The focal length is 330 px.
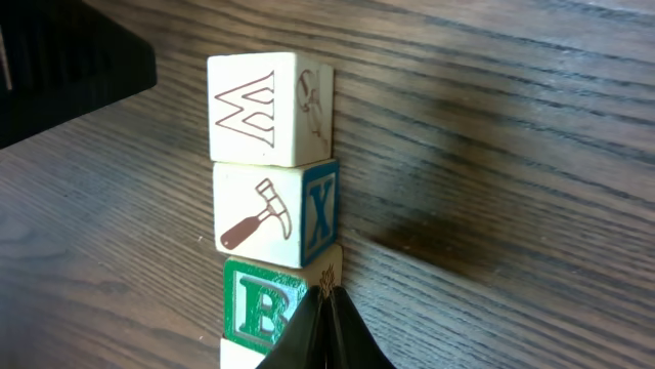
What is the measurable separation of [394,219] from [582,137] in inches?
2.25

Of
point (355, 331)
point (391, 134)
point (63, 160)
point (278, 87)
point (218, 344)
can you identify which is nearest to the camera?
point (355, 331)

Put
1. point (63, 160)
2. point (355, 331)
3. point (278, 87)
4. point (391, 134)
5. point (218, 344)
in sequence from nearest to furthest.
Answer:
point (355, 331)
point (278, 87)
point (391, 134)
point (218, 344)
point (63, 160)

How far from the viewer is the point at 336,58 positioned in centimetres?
11.1

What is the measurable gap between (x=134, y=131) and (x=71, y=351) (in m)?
0.155

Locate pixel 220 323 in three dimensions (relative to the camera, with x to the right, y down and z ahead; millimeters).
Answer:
(-48, 64, 152)

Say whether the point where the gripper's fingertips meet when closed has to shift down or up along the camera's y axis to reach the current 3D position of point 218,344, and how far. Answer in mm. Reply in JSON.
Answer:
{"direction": "down", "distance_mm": 41}

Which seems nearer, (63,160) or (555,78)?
(555,78)

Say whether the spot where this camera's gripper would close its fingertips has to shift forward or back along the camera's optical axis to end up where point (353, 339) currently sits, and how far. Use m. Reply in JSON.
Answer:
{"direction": "back", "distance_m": 0.032}

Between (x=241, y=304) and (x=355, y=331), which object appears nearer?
(x=355, y=331)

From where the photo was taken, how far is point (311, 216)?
0.098m

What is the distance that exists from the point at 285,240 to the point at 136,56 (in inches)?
3.14

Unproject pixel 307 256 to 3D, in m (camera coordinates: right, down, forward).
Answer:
(-0.005, 0.022, 0.098)

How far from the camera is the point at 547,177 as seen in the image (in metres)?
0.093

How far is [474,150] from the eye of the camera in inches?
3.91

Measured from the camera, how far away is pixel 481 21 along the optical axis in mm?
93

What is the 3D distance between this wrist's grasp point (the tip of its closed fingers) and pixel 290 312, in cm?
1.1

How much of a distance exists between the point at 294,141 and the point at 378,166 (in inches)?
1.36

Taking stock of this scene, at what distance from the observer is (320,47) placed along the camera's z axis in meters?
0.112

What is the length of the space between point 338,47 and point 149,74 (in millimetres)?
66

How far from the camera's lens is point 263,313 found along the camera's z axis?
0.101m

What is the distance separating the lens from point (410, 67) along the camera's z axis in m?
0.102

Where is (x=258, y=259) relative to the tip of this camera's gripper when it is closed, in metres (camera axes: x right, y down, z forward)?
(-0.020, -0.011, 0.007)

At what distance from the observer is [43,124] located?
0.291 ft

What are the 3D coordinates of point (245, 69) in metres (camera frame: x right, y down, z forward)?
(-0.022, -0.031, 0.091)

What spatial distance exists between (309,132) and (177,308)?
0.120m

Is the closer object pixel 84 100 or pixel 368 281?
pixel 84 100
